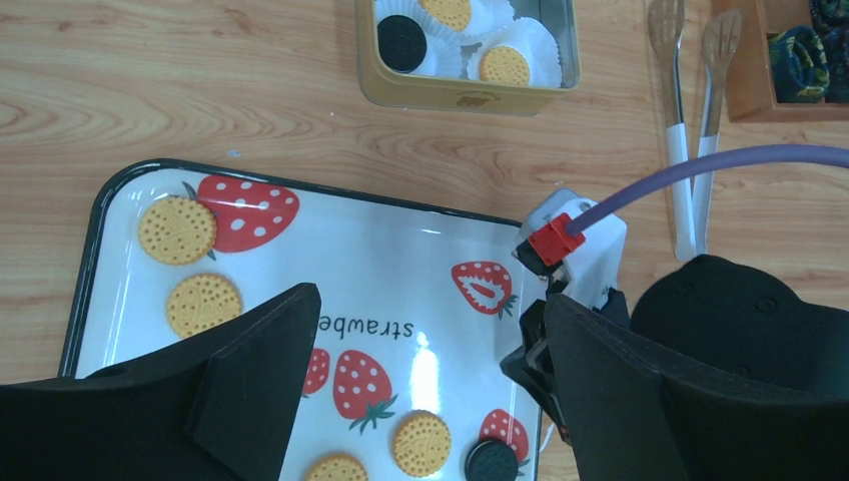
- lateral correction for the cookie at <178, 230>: Left: 7 inches.
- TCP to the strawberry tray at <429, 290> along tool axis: 5 inches.
